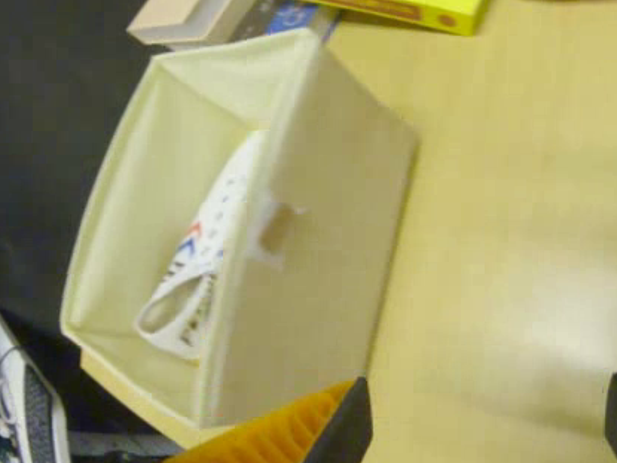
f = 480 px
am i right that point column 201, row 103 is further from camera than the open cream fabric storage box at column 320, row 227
yes
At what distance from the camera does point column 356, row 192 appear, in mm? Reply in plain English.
The range from the camera to point column 356, row 192 is 327 millimeters.
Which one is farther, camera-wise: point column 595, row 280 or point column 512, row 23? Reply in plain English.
Between point column 595, row 280 and point column 512, row 23, the greater distance from the camera belongs to point column 512, row 23.
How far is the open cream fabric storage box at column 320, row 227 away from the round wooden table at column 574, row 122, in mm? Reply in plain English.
The estimated distance from the round wooden table at column 574, row 122 to the open cream fabric storage box at column 320, row 227 is 214 millimeters.
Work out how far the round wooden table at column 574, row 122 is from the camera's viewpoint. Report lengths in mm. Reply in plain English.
The round wooden table at column 574, row 122 lies at roughly 317 millimeters from the camera.
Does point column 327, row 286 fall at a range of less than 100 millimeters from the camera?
no
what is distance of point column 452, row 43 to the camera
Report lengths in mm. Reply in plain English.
The distance between the camera and point column 452, row 43 comes out to 409 millimeters.
